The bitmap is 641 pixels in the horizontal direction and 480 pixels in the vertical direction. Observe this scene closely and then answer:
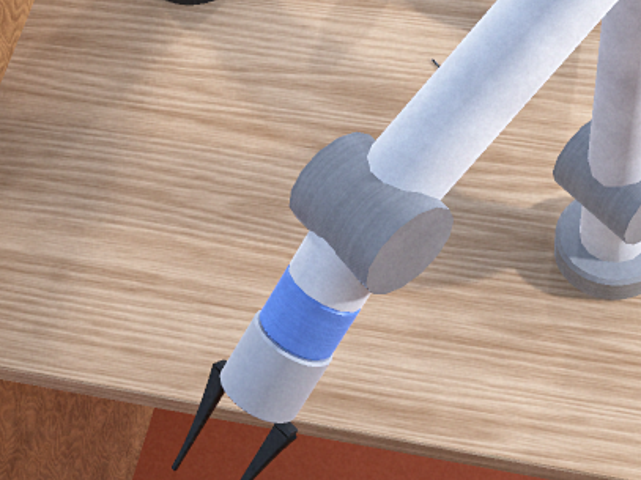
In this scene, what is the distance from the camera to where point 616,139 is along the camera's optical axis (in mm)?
1298

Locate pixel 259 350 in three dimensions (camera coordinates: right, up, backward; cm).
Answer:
(-4.7, -8.5, -116.3)

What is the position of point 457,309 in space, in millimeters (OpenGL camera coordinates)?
(133, -67, -1490)

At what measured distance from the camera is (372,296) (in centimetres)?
150.5

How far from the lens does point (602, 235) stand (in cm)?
142.9

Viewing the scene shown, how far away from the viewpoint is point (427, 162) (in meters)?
1.095

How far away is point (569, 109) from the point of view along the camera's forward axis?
1603 millimetres

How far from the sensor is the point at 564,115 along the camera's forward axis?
5.247 feet

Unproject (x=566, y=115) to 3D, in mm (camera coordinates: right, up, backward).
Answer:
(254, 129, -1599)

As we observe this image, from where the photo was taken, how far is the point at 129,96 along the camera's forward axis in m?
1.664

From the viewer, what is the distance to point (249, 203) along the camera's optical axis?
5.169 feet

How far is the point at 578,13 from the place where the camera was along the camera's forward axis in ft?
3.517
